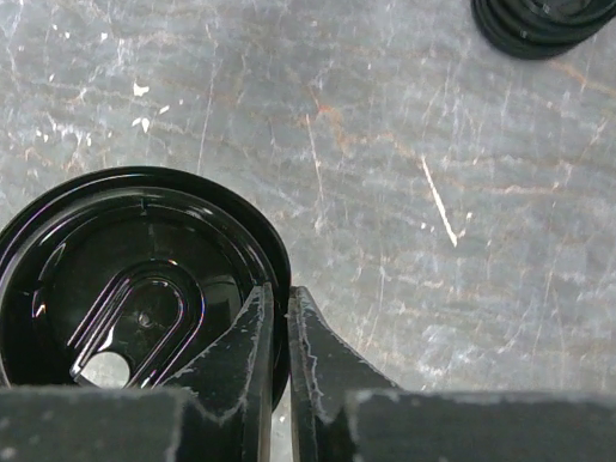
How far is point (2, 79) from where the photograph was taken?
1.190 ft

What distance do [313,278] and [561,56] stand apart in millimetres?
245

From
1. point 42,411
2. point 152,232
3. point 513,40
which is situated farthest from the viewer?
point 513,40

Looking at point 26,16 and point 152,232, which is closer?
point 152,232

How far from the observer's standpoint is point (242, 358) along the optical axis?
0.296ft

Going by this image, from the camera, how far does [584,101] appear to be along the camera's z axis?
390 mm

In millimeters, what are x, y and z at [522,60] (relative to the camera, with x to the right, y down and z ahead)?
(157, -125, 386)

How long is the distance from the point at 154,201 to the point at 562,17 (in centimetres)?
29.0

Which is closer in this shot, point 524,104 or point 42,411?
point 42,411

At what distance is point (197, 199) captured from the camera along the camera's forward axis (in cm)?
14.3

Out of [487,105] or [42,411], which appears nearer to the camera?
[42,411]

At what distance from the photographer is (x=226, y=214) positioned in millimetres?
145

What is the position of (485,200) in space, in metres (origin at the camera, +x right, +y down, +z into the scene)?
(0.130, -0.022, 0.386)

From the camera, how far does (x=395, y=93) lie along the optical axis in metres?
0.381

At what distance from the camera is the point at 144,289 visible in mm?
152

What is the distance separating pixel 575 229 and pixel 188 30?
32.0 cm

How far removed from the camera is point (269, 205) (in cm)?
37.6

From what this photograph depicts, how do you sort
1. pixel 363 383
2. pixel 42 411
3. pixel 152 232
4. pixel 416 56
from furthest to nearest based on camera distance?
pixel 416 56 > pixel 152 232 > pixel 363 383 > pixel 42 411

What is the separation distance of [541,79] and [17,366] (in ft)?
1.266

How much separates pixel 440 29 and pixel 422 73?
0.115 ft

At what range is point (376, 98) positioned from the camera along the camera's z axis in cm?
38.0

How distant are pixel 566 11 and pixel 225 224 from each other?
28.6 centimetres

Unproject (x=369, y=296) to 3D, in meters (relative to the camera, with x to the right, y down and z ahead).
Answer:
(0.044, 0.048, 0.381)
